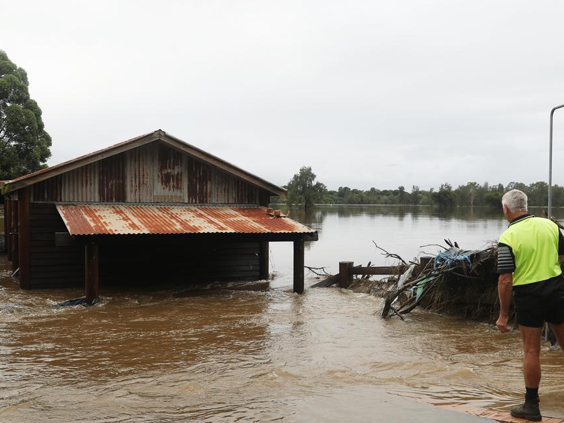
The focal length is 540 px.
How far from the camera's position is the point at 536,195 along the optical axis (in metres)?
65.7

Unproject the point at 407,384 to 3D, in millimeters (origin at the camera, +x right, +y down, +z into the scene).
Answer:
(1502, 2071, 6400)

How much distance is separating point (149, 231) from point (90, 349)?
14.6 feet

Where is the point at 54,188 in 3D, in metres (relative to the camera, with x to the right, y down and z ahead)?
(-5.97, -0.60, 14.27)

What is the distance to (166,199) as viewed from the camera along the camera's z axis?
15.5m

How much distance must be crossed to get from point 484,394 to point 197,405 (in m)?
3.08

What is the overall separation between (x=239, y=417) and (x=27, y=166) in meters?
41.1

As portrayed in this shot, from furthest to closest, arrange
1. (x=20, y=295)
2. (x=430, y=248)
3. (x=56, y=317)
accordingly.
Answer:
1. (x=430, y=248)
2. (x=20, y=295)
3. (x=56, y=317)

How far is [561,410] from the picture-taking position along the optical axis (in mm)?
4787

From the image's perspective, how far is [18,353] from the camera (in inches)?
320

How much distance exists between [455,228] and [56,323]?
39037 millimetres

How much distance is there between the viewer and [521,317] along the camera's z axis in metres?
4.85

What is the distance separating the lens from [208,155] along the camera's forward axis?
15520 millimetres

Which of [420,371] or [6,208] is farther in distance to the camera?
[6,208]

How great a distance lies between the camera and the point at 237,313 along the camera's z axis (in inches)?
469

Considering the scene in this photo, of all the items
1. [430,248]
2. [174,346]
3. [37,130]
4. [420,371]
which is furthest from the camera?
[37,130]

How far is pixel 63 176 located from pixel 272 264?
10.5 meters

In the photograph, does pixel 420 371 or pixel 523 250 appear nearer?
pixel 523 250

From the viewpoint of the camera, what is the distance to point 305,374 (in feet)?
22.9

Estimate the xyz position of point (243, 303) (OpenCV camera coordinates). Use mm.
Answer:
(-931, 2249, 13094)

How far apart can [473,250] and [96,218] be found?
8.78 m

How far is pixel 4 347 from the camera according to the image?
27.8 feet

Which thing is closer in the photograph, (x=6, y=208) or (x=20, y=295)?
(x=20, y=295)
